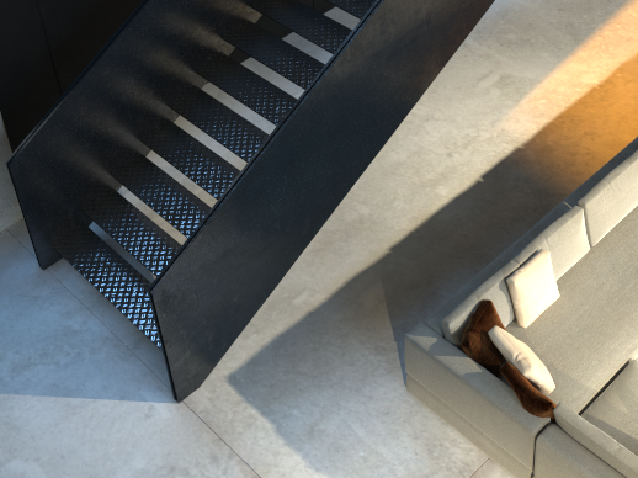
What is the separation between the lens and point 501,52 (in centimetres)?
1005

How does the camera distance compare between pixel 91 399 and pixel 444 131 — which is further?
pixel 444 131

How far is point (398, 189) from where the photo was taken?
350 inches

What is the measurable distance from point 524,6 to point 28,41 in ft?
16.1

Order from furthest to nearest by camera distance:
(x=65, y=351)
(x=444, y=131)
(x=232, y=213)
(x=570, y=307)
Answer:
(x=444, y=131)
(x=65, y=351)
(x=570, y=307)
(x=232, y=213)

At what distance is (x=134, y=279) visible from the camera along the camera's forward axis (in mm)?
8203

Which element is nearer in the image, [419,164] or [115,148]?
[115,148]

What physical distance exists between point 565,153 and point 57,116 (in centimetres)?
414

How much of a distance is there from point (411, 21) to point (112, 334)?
123 inches

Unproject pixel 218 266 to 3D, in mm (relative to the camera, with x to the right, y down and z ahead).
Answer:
(-650, 168, 7157)

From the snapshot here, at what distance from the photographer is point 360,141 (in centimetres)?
757

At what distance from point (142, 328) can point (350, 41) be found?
8.39ft

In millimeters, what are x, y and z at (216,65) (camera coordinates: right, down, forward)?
(-832, -1385, 8631)

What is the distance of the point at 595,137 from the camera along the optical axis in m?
9.14

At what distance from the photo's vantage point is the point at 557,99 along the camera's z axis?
31.2 feet

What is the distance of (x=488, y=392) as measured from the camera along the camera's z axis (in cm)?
676

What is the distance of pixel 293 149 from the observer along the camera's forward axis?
23.3ft

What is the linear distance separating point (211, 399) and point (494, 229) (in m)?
2.53

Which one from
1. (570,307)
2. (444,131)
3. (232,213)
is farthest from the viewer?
(444,131)

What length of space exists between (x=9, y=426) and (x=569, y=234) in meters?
4.00

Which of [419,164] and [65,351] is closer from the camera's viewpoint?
[65,351]

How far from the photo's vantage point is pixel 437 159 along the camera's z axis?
909 cm

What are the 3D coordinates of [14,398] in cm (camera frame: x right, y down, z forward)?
(-209, 107, 775)
